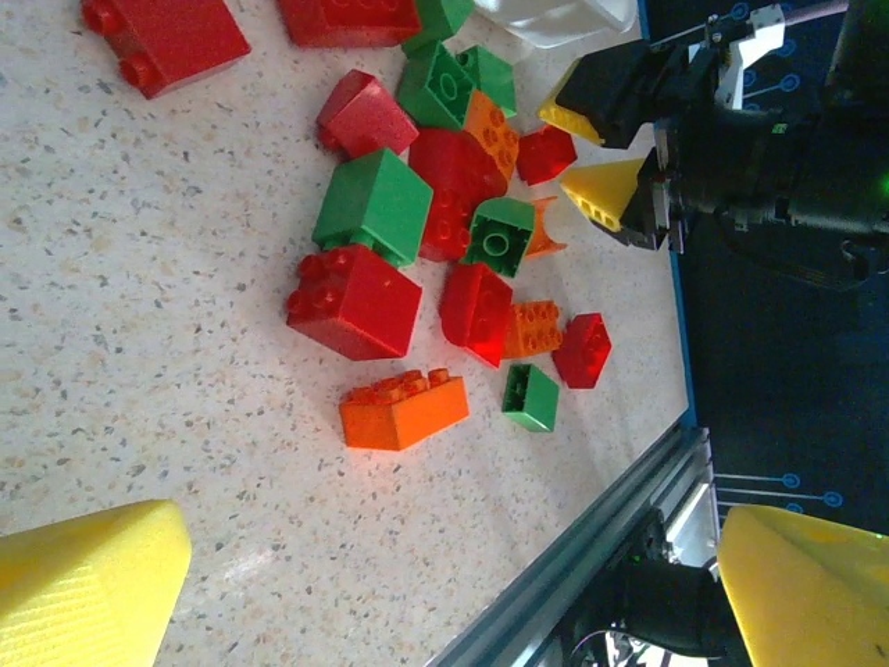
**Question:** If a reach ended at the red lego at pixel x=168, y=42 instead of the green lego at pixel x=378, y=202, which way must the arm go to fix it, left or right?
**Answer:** right

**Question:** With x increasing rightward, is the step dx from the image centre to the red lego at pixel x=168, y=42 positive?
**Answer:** no

